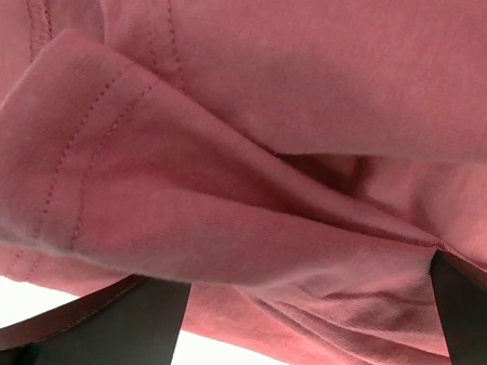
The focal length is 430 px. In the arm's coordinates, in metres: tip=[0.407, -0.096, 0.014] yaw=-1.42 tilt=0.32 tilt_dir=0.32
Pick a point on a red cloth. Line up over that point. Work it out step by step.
Red cloth: pixel (266, 127)
Going straight down, the gripper lands at: (296, 269)
Error right in the picture ~ -0.008 m
Error up in the picture ~ 0.051 m
Picture right, in the arm's axes = (cos(yaw), sin(yaw)) = (cos(-1.42), sin(-1.42)) = (0.150, -0.989)
Picture up, in the arm's axes = (-sin(yaw), cos(yaw)) = (0.989, 0.150)
Move = error right * picture right + error up * picture up = -0.008 * (0.150, -0.989) + 0.051 * (0.989, 0.150) = (0.049, 0.016) m
Target = tip + move = (0.407, -0.096) + (0.049, 0.016) = (0.456, -0.080) m
Length of the move = sqrt(0.049**2 + 0.016**2) = 0.052 m
Lined up to begin with (within 0.02 m)? 0.052 >= 0.02, so no
